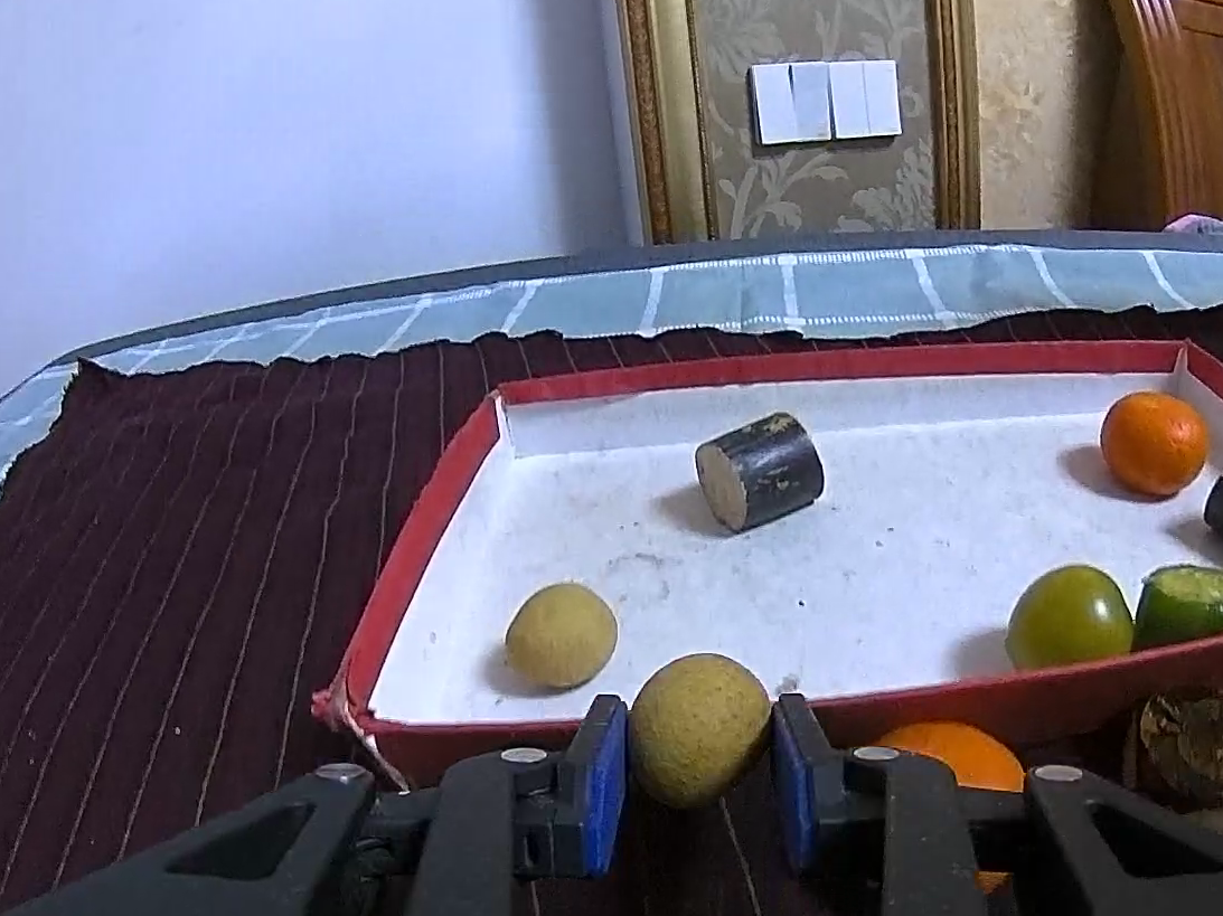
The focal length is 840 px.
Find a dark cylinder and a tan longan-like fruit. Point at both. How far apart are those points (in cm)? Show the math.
Dark cylinder: at (760, 473), depth ≈ 27.9 cm
Tan longan-like fruit: at (702, 745), depth ≈ 13.8 cm
Difference across the image ≈ 5.6 cm
Depth difference = 27.9 - 13.8 = 14.1 cm
Straight-line distance = sqrt(difference across the image^2 + depth difference^2) = sqrt(5.6^2 + 14.1^2) = 15.2 cm
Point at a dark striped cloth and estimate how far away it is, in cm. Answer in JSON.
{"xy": [148, 555], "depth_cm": 32.3}
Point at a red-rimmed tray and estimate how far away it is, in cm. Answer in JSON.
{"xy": [439, 532], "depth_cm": 26.8}
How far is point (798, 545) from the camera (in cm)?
28.3
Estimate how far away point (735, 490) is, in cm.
28.2
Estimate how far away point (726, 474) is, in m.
0.28
